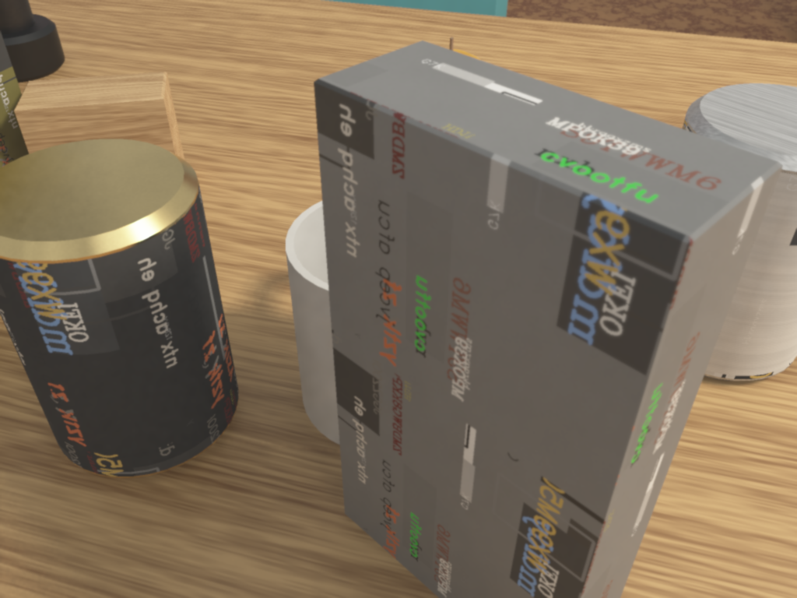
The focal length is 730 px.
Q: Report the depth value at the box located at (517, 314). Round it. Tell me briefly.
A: Maybe 0.15 meters.
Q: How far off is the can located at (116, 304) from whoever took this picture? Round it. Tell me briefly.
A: It's 0.23 meters away.
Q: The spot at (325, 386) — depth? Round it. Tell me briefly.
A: Roughly 0.28 meters from the viewpoint.
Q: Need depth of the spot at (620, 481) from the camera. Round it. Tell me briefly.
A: 0.16 meters, roughly.
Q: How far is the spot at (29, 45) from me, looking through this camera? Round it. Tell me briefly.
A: 0.56 meters or so.
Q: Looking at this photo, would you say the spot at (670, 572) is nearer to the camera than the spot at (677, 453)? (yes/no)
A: yes
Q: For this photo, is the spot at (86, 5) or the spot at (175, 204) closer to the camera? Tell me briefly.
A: The spot at (175, 204) sits closer.
